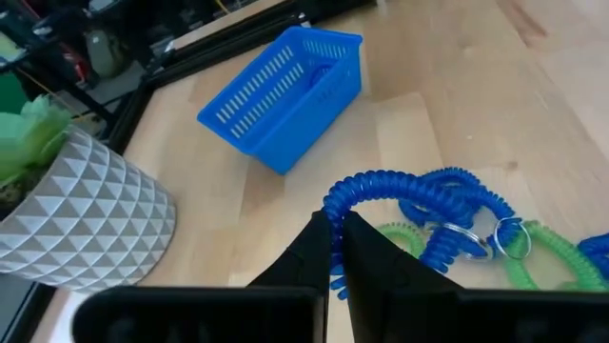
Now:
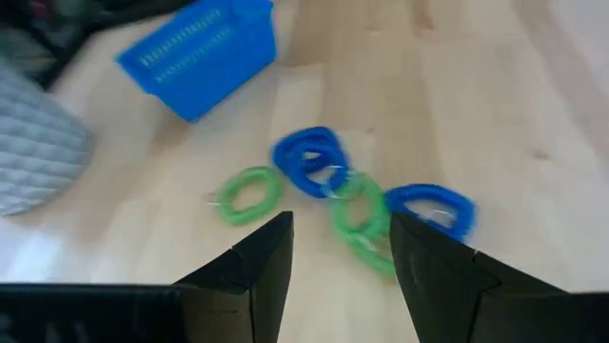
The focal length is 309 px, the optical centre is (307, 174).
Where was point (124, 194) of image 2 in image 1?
[227, 265]
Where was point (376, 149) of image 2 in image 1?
[531, 188]
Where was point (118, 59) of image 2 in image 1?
[198, 118]
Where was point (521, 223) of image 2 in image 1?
out of view
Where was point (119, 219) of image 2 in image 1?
hidden
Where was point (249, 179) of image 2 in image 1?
hidden
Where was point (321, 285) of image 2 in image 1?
out of view
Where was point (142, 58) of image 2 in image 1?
[218, 113]
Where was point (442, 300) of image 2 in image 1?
on the gripper
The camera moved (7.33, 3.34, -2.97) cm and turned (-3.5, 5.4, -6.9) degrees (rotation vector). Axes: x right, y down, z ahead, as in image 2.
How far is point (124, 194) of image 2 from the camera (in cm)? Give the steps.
Match in image 1: (227, 265)
Lens distortion: small
With the camera's turn undone = (227, 265) rotated by (3.5, -5.4, 6.9) degrees = (187, 235)
Parallax in x = 187 - 124 = 63 px
Pixels from centre = 187 - 307 = -120 px
Depth = (focal length * move right - pixels from centre * move ahead) / parallax = (309 * 7.33 - (-120) * (-2.97)) / 63 = (2264.97 - 356.4) / 63 = 1908.57 / 63 = 30.3 cm
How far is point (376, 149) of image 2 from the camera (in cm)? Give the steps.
Match in image 1: (531, 188)
Lens distortion: small
With the camera's turn undone = (531, 188) rotated by (3.5, -5.4, 6.9) degrees = (487, 192)
Parallax in x = 487 - 376 = 111 px
Pixels from centre = 487 - 307 = 180 px
Depth = (focal length * move right - pixels from centre * move ahead) / parallax = (309 * 7.33 - 180 * (-2.97)) / 111 = (2264.97 - (-534.6)) / 111 = 2799.57 / 111 = 25.2 cm
